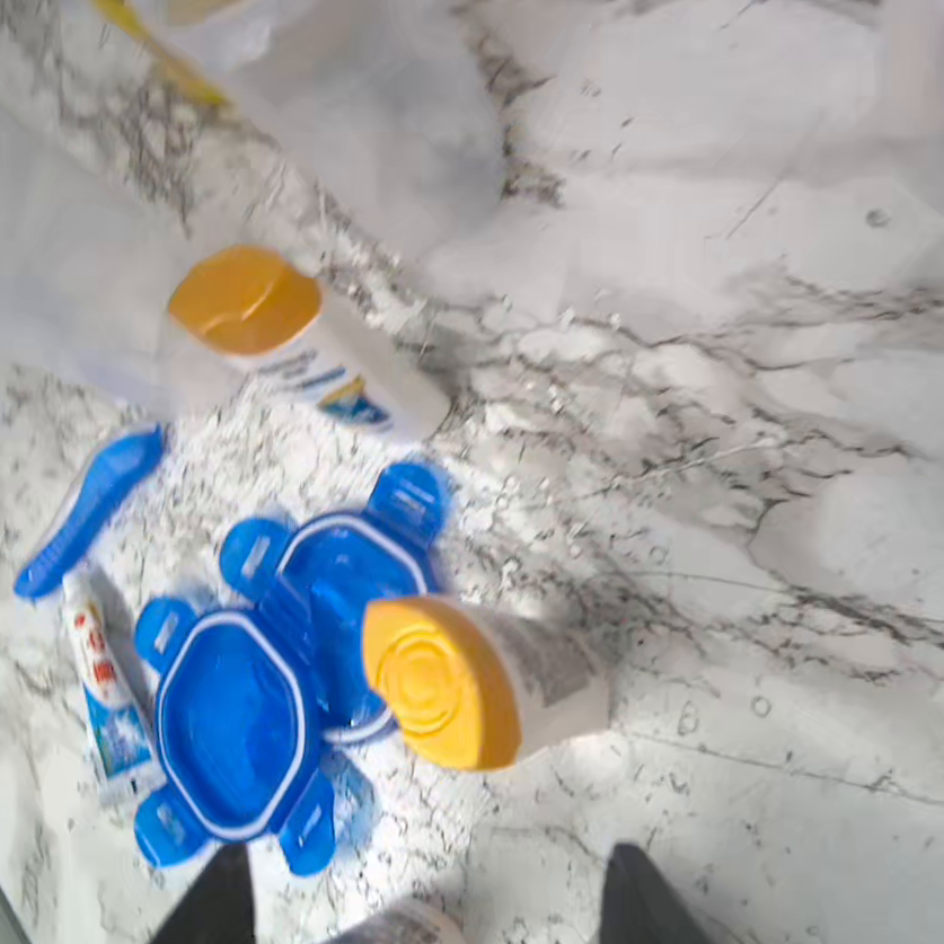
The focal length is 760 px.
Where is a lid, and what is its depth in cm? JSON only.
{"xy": [439, 678], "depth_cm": 16.0}
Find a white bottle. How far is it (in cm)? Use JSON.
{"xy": [258, 311], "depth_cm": 20.9}
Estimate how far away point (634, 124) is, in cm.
30.2
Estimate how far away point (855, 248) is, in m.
0.26
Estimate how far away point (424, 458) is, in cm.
31.0
